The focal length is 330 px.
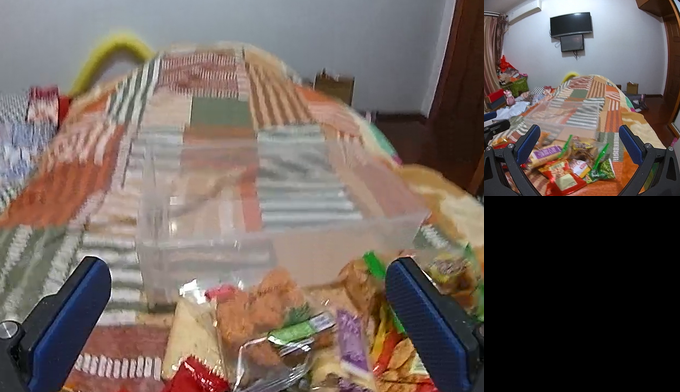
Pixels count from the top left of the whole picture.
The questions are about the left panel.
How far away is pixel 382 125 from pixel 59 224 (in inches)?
87.50

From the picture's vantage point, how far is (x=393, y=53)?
1.887 metres

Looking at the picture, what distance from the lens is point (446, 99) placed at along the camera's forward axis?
1.975 meters

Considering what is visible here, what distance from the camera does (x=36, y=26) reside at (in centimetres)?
119.8

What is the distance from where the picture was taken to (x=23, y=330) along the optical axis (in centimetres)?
6.7

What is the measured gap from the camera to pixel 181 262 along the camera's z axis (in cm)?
24.3

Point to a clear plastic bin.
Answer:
[275,211]

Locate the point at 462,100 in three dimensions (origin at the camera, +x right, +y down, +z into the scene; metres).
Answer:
(1.504, -0.616, 1.839)

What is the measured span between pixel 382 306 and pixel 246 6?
63.45 inches

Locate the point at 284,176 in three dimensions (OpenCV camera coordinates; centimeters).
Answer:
(5.9, -2.8, 45.8)

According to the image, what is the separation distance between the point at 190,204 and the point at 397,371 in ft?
0.922

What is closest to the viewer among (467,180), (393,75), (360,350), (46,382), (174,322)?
(46,382)

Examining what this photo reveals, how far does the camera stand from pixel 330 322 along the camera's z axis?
18.4cm

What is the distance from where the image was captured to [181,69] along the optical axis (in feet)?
2.223

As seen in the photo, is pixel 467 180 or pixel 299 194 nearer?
pixel 299 194

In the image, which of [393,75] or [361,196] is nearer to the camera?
[361,196]

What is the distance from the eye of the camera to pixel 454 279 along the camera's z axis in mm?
209

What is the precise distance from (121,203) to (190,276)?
0.555 ft

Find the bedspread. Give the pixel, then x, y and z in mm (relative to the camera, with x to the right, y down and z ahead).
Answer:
(226, 108), at (-30, -160, 598)
